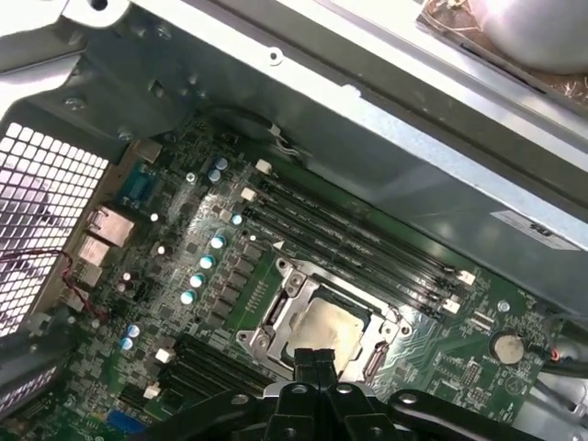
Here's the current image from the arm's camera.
Judge whether the point at (516, 217) lies more than 20 cm away from the camera.
Answer: No
How far back from the lens is the point at (491, 79)?
Answer: 27.3 cm
What is the depth value of the point at (121, 152)?
Answer: 21.4 cm
is the point at (514, 223) behind the point at (502, 31) depth-wise
Answer: No
How far back from the lens is the point at (556, 196)?
Answer: 9.8 cm
Find the distance between the point at (556, 196) and the point at (524, 414).
Answer: 23.7 cm
The point at (491, 79) from the point at (514, 223), distance?
Answer: 18.3 cm
Is the separation between the point at (524, 414) and the camera under 20 cm?
Answer: No
